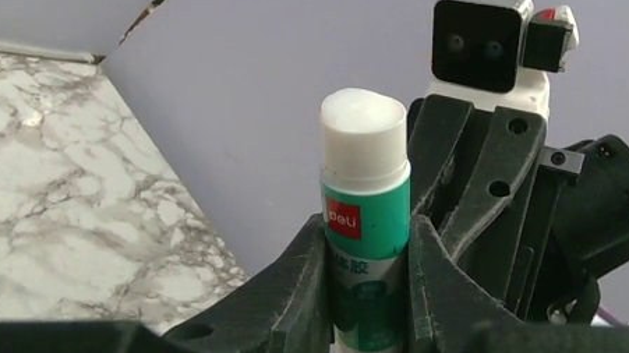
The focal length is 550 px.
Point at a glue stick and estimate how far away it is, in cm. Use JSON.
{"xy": [366, 173], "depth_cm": 10.9}
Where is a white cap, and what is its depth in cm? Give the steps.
Position in the image: (361, 123)
Edges: (363, 89), (366, 192)
Size in pixels = sqrt((366 - 363)^2 + (192 - 89)^2) = 103 px
Actual size: about 2.1 cm
Depth = focal length * actual size / size in pixels = 550 * 2.1 / 103 = 11.2 cm
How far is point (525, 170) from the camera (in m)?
0.209
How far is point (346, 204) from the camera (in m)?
0.113
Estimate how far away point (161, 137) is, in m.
0.877
